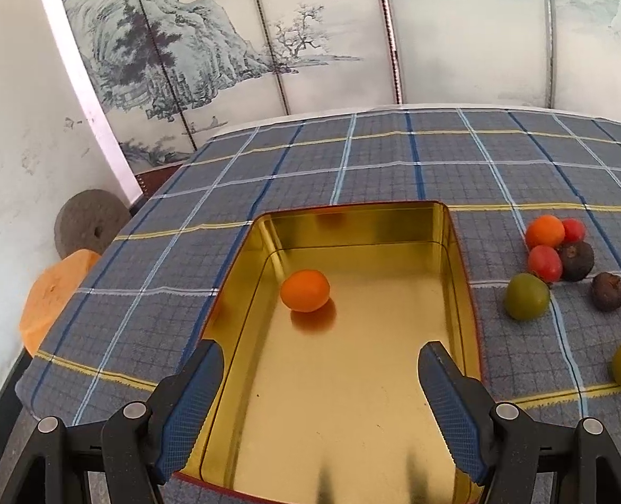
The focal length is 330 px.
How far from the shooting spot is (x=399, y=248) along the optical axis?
0.985 feet

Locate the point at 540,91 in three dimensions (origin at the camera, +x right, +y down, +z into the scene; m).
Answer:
(0.697, -0.498, 0.723)

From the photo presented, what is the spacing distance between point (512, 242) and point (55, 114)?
1.84m

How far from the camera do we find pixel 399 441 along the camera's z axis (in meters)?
0.17

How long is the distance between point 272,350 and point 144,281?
0.664ft

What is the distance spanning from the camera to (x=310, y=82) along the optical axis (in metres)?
1.05

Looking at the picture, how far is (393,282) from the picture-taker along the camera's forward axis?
272 mm

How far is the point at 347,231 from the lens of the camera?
30.5 centimetres

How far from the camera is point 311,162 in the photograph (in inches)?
18.72

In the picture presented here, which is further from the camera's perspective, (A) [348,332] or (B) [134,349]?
(B) [134,349]

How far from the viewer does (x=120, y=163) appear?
1.55 metres

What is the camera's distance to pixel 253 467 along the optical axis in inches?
7.06

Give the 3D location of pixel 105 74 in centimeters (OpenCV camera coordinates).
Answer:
(-100.3, -86.6, 118.4)

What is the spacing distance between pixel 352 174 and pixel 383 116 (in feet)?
0.74

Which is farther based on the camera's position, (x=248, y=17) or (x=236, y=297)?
(x=248, y=17)

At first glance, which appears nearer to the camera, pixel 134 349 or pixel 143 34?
pixel 134 349

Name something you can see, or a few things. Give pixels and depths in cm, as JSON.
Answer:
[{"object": "gold tin", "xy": [464, 302], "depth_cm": 19.5}, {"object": "painted folding screen", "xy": [371, 16], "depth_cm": 75.8}, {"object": "single small orange fruit", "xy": [305, 290], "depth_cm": 25.2}]

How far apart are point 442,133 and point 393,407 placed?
17.11 inches
